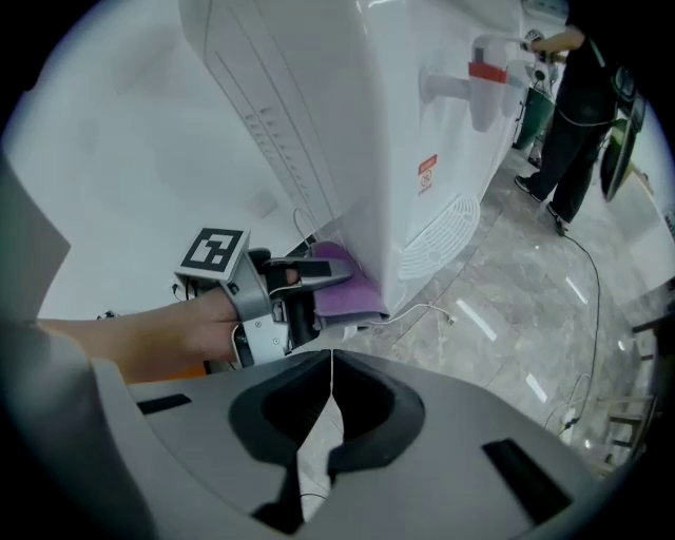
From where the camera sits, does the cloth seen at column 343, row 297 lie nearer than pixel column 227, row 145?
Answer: Yes
